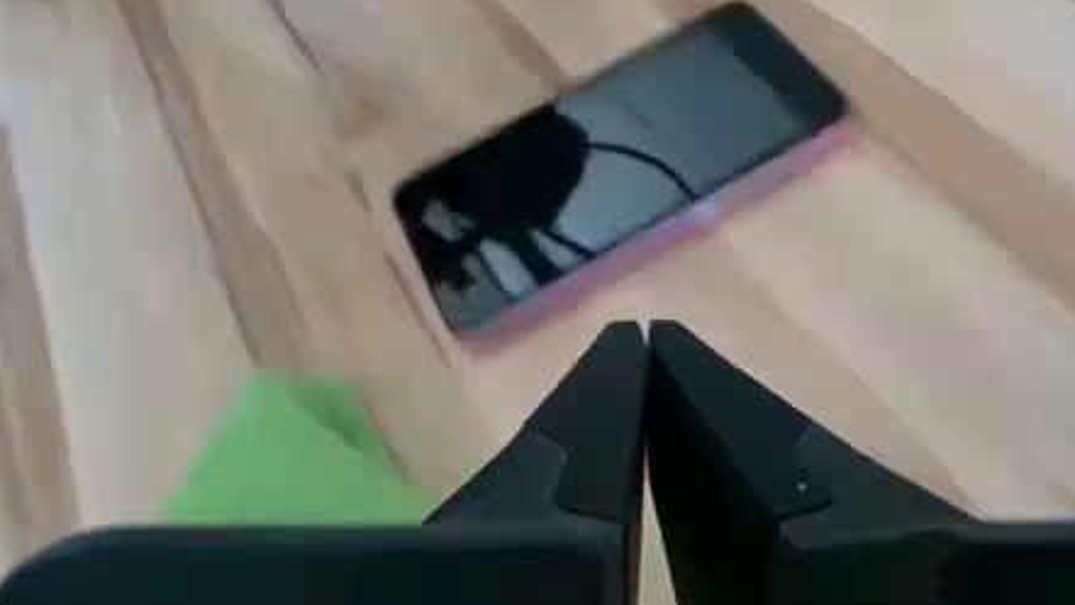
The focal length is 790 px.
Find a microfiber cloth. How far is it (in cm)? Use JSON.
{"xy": [293, 467], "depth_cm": 21.2}
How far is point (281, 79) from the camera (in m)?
0.349
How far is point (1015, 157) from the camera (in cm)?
24.8
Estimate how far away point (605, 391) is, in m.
0.080
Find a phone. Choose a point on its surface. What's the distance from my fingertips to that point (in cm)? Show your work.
Where the fingertips would meet: at (651, 361), depth ≈ 10.9 cm
Phone: at (710, 113), depth ≈ 27.6 cm
Forward = object depth - fingertip depth = 27.6 - 10.9 = 16.7 cm
Right of the fingertips ≈ 3.7 cm
Down from the fingertips ≈ -5.8 cm
Straight-line distance = √(forward² + right² + down²) = √(16.7² + 3.7² + (-5.8)²) = 18.1 cm
